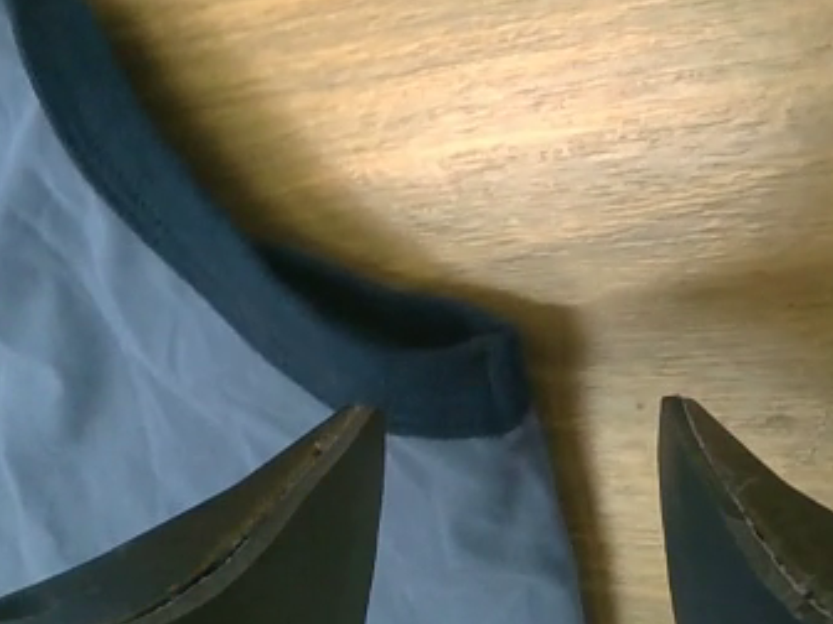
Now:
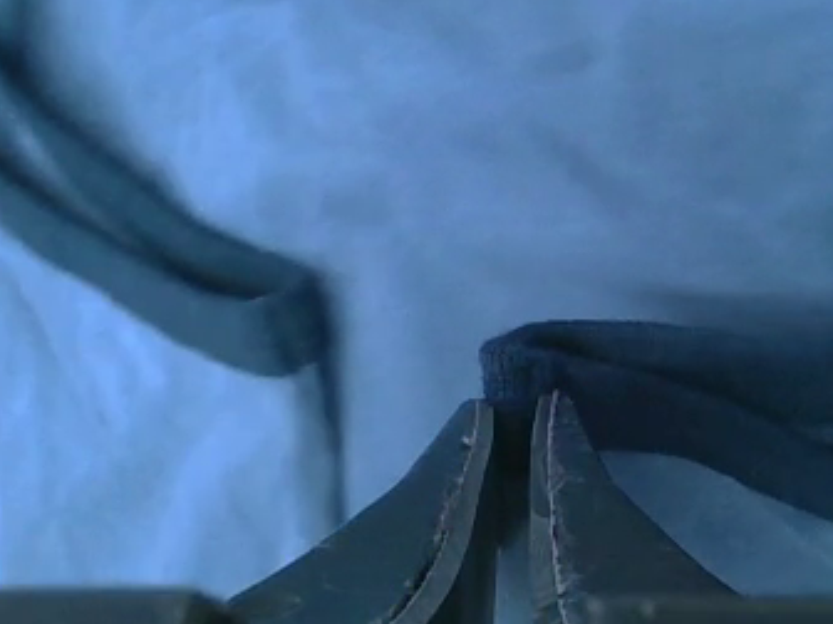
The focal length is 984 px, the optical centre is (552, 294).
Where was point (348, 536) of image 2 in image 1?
on the gripper
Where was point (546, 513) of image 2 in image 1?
on the gripper
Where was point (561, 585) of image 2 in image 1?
on the gripper
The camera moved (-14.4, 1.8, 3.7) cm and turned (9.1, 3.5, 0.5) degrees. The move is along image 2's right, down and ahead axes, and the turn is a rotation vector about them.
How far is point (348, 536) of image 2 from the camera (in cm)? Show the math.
Same point in image 1: it moves with the camera, so can't triangulate
Depth by eye ~ 9.2 cm
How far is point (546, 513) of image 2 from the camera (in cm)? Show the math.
Same point in image 1: it moves with the camera, so can't triangulate
Depth by eye ~ 9.7 cm
